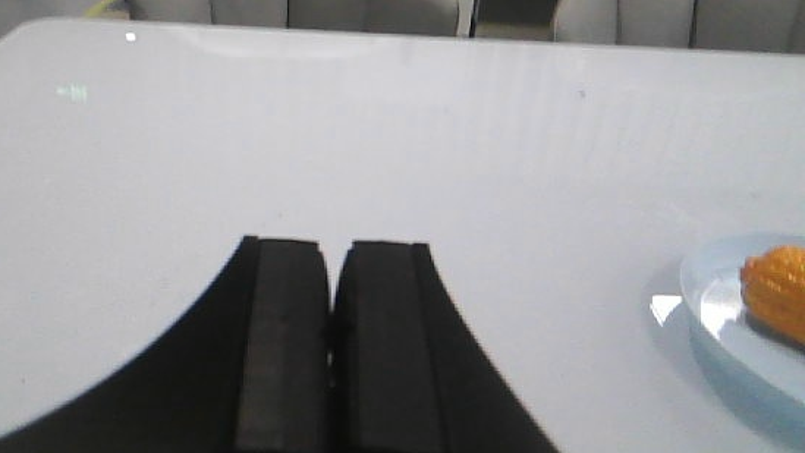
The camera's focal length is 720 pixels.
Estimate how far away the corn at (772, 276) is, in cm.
40.0
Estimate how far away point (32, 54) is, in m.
0.76
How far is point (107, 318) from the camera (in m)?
0.38
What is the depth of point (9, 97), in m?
0.65
